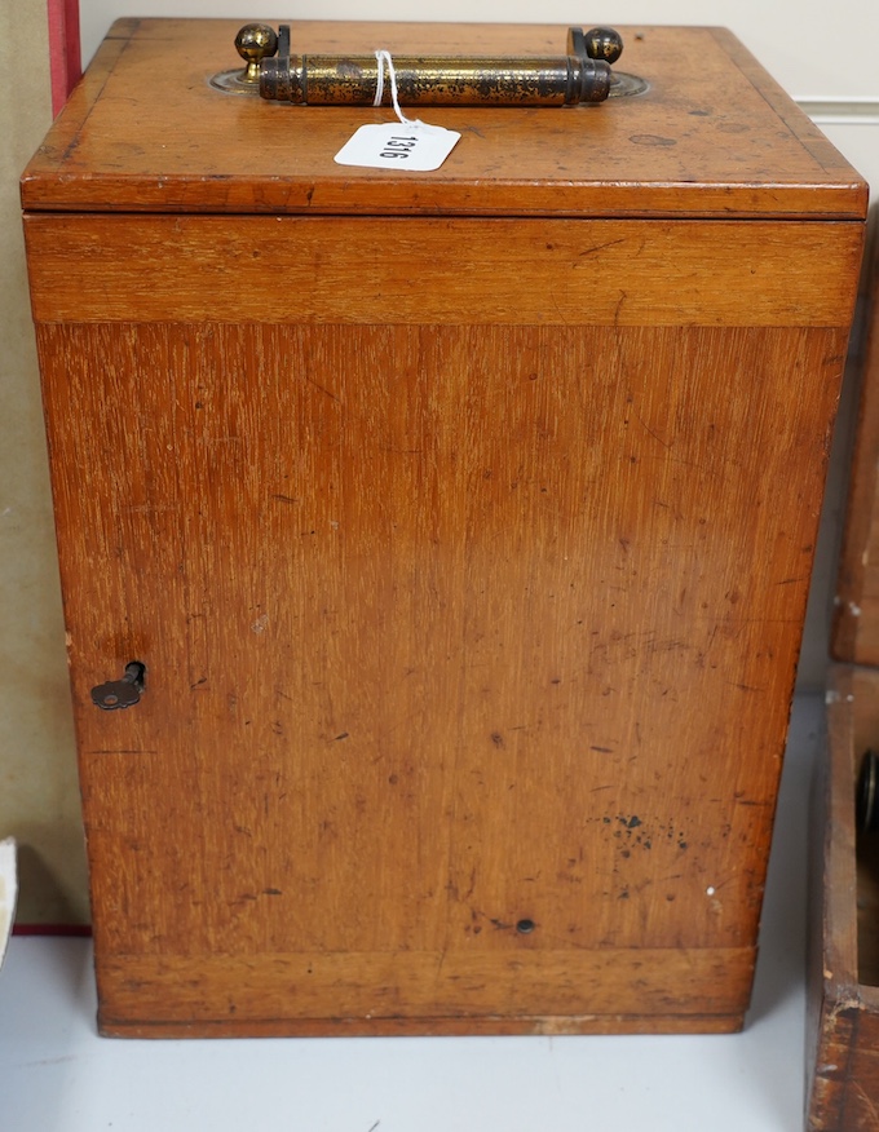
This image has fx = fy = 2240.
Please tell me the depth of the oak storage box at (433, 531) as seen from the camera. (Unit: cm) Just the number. 68.4
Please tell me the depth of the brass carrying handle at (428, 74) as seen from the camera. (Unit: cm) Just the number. 68.9
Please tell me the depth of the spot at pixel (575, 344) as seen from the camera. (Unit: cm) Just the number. 65.7
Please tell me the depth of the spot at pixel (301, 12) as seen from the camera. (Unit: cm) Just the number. 80.0
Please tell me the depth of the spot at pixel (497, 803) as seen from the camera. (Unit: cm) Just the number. 73.2
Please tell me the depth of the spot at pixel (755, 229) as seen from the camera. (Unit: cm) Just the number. 64.4
